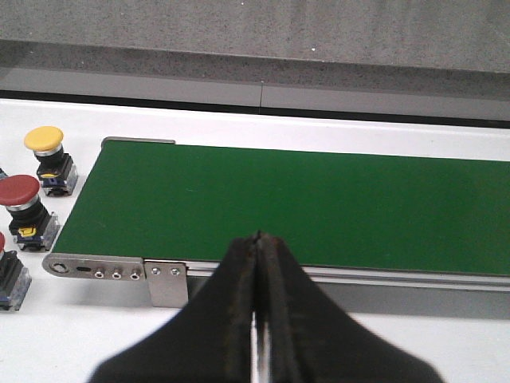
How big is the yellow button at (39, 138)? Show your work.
Real size ~ 3.7 cm
Opposite edges: (25, 138), (62, 138)
Apparent size = 62 - 25 = 37 px
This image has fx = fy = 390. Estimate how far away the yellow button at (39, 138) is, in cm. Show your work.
Distance from the camera = focal length * real size / apparent size = 390 * 3.7 / 37 = 39.0 cm
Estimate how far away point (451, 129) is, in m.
0.595
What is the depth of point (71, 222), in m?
0.342
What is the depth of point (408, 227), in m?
0.358
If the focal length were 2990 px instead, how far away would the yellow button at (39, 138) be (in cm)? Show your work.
Distance from the camera = focal length * real size / apparent size = 2990 * 3.7 / 37 = 299.0 cm
